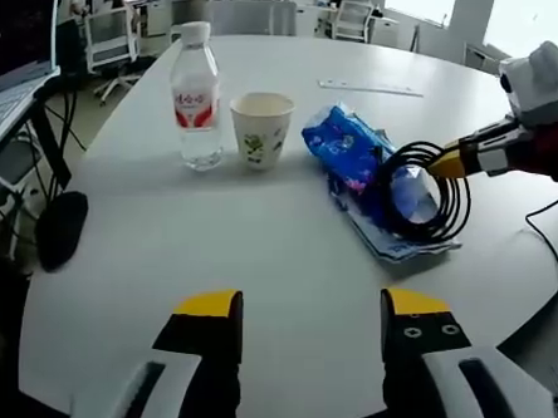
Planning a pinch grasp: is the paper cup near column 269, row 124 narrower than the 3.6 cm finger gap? no
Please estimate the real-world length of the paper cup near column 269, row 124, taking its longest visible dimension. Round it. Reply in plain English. 9 cm.
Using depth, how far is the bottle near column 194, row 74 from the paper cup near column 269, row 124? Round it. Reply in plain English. I'd say 10 cm.
